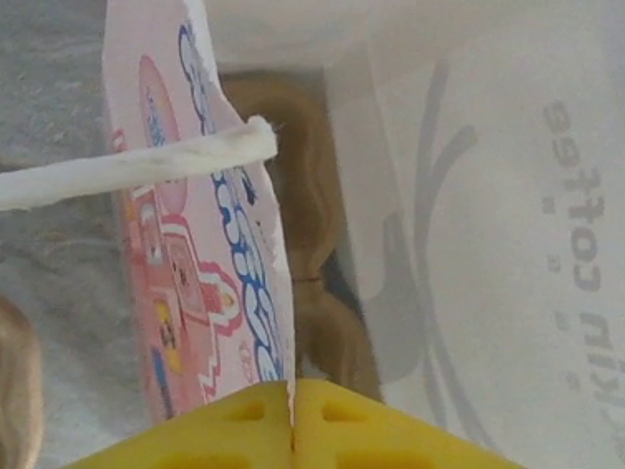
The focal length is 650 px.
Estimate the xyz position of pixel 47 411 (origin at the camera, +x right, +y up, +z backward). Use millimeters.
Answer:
(-142, -95, -350)

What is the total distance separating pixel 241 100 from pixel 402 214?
0.102 m

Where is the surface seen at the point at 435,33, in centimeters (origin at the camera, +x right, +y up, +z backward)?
(5.1, 8.3, -26.5)

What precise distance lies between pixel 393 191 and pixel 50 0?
21.8 centimetres

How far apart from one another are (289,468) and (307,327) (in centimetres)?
28.8

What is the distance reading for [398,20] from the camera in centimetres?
27.9

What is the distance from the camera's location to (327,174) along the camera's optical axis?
1.139ft

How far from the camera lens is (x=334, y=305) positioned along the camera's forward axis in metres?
0.356

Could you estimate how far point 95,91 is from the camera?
35.5cm

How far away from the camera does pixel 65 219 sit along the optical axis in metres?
0.350

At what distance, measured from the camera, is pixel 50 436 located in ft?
1.150

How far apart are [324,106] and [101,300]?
0.161 metres

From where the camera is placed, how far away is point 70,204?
351 mm

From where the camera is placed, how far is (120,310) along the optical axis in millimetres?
359

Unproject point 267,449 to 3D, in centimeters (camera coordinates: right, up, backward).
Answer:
(-0.5, -2.3, -7.2)

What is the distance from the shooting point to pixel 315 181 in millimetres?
344

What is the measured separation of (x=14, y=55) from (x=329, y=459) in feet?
1.119

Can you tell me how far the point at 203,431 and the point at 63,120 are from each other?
1.030ft
